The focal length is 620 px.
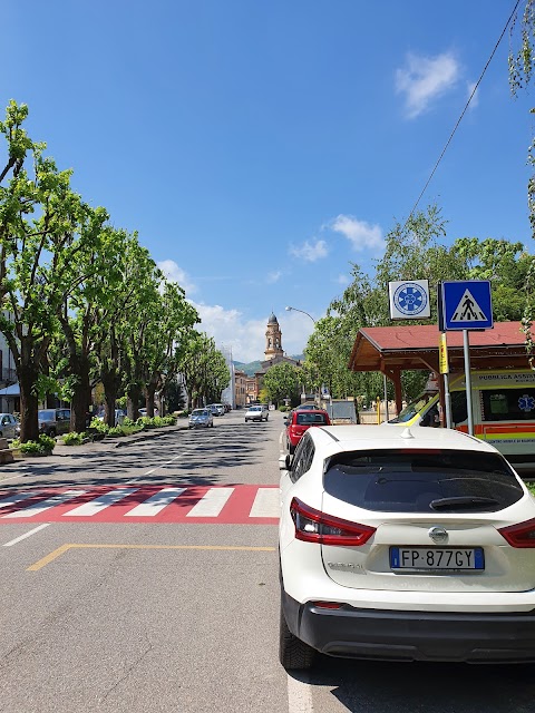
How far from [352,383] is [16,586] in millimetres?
29909

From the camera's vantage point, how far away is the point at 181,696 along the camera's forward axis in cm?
358

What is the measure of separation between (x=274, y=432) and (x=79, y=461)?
1946 cm

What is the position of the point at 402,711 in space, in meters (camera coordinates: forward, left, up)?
(3.41, -0.75, -1.95)

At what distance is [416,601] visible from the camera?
3324mm

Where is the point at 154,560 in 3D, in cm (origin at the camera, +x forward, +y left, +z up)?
(686, 125, -226)

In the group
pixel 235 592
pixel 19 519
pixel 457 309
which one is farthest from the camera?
pixel 19 519

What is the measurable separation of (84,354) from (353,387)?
14937mm

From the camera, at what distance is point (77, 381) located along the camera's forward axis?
95.6 ft

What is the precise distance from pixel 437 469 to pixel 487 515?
44 cm

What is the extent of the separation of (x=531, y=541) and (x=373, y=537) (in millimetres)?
867

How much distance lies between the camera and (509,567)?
340 centimetres

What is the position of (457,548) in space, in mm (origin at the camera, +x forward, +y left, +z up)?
(3414, -1045, -1058)

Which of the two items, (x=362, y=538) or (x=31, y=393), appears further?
(x=31, y=393)

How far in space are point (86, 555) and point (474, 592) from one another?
5059 millimetres

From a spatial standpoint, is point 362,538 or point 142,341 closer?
point 362,538

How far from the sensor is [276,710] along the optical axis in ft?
11.2

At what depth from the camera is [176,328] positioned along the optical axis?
48.3m

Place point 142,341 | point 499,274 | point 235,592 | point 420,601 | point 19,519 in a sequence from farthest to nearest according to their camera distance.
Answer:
point 499,274 → point 142,341 → point 19,519 → point 235,592 → point 420,601

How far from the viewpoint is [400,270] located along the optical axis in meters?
24.2

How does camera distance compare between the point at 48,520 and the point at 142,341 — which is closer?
the point at 48,520

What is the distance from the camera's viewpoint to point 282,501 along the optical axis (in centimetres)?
500

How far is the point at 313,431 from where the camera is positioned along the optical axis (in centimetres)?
506
